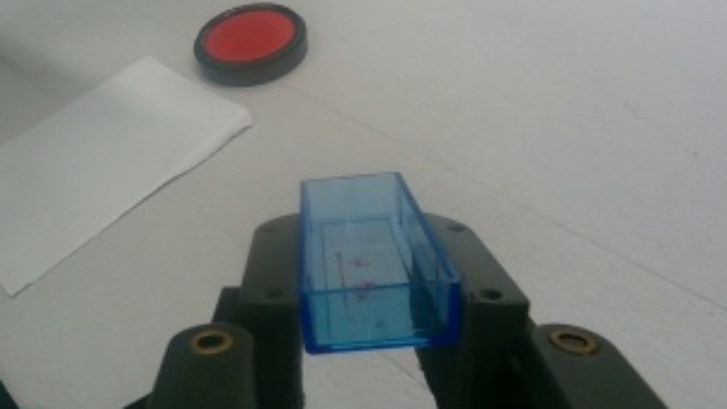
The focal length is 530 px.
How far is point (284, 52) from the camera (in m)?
0.302
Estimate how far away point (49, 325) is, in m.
0.224
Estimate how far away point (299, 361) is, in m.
0.078
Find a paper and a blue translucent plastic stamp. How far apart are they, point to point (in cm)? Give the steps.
Paper: pixel (32, 199), depth ≈ 27.2 cm
Blue translucent plastic stamp: pixel (379, 284), depth ≈ 8.3 cm
Difference in the image plane ≈ 15.7 cm
Depth difference = 27.2 - 8.3 = 18.9 cm
Distance = sqrt(difference in the image plane^2 + depth difference^2) = sqrt(15.7^2 + 18.9^2) = 24.6 cm
